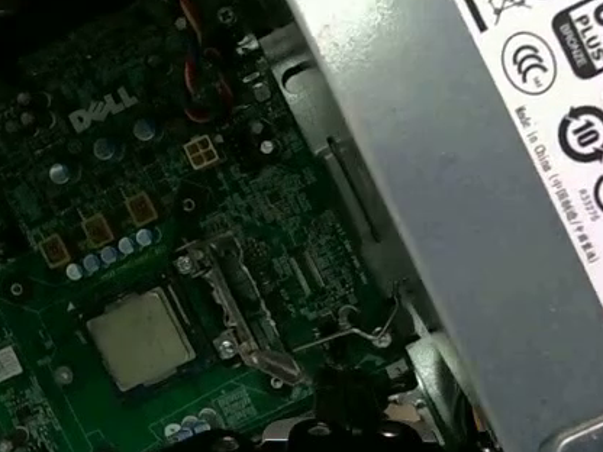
Of the surface at (142, 338) and the surface at (597, 441), the one sitting further away is the surface at (142, 338).
Between the surface at (551, 235) and the surface at (171, 248), the more distant from the lens is the surface at (171, 248).
From the viewpoint of this photo, the surface at (31, 323) is 8.9 inches away.
distance from the surface at (597, 441) to the surface at (277, 345) is roughly 6.1 inches
The depth of the surface at (277, 345) is 8.7 inches.
The distance from the camera to the surface at (183, 417) is 8.9 inches.
